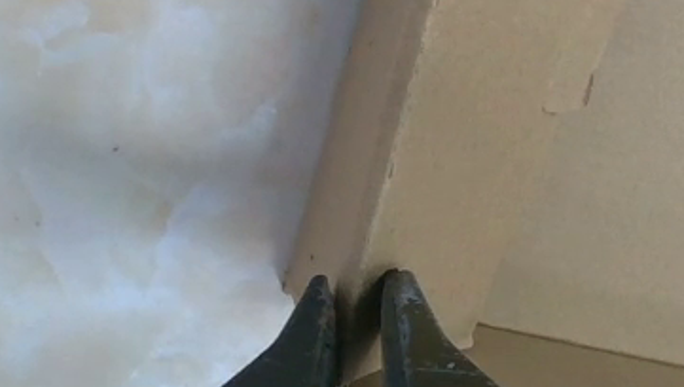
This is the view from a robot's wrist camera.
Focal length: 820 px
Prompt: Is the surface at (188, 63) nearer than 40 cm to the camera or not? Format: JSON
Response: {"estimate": true}

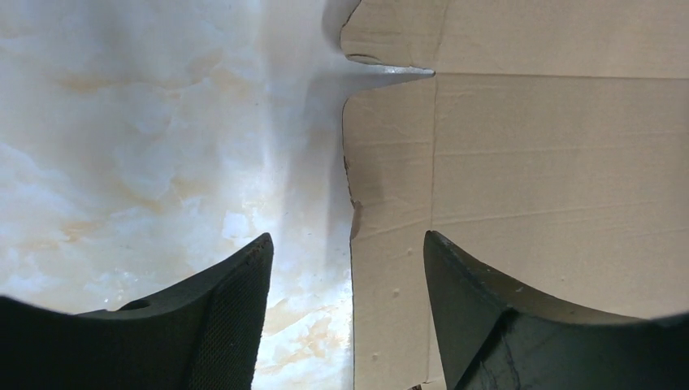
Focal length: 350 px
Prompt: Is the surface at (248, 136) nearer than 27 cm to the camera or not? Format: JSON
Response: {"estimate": true}

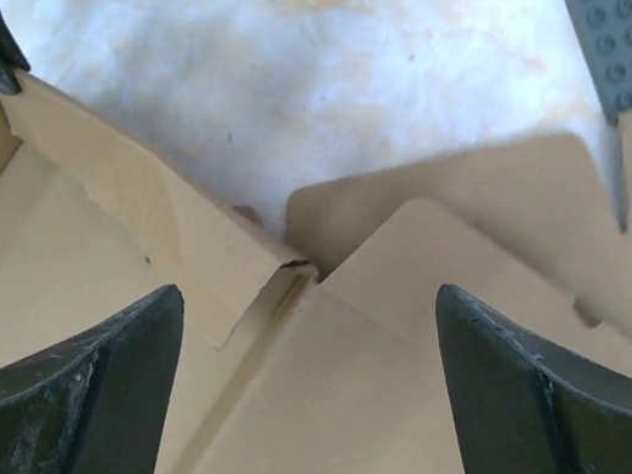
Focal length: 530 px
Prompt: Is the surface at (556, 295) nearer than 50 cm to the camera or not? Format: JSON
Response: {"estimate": true}

